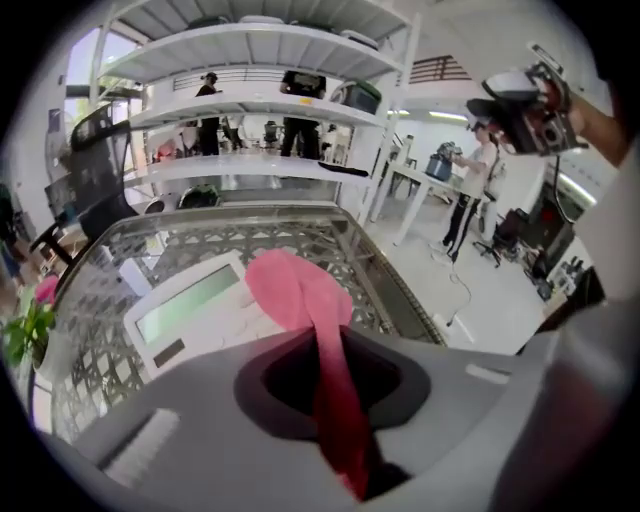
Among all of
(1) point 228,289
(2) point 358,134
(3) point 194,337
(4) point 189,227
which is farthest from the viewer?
(2) point 358,134

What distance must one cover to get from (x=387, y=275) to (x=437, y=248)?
1974 millimetres

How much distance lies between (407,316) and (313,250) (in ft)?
0.548

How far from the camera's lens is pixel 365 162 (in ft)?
4.233

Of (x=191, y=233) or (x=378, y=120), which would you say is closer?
(x=191, y=233)

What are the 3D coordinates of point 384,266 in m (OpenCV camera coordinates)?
(0.095, 0.020, 0.224)

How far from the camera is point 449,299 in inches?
42.96

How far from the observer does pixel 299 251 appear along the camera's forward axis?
237 mm

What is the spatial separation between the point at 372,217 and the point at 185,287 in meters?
2.014

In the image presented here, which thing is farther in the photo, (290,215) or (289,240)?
(290,215)

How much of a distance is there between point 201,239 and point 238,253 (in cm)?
8.8

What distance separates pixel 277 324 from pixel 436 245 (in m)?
2.230

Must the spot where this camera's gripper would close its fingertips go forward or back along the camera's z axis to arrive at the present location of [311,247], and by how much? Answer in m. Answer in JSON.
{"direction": "forward", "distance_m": 0.140}

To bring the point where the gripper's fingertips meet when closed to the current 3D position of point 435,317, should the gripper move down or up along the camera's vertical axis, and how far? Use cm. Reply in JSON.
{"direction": "down", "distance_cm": 42.8}

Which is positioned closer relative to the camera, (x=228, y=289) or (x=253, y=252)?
(x=228, y=289)

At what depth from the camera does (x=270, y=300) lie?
11.7cm

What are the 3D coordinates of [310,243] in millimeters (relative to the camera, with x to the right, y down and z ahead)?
(-22, -18, 258)

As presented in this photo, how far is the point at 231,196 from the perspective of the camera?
4.378ft

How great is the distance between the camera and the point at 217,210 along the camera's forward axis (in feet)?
0.907

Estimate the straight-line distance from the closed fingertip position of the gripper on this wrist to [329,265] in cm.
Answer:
11.9

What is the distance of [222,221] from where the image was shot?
10.64 inches

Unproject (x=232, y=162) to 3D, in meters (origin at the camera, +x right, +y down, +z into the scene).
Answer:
(-0.595, -0.603, 0.812)

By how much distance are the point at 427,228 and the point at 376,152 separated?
5.137 feet

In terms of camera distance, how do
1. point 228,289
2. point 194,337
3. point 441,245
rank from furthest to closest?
point 441,245 > point 228,289 > point 194,337

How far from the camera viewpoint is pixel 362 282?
206mm

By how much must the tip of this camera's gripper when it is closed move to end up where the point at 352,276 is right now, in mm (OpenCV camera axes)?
(34, -21, 102)

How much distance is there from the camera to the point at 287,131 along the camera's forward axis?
144.8 cm
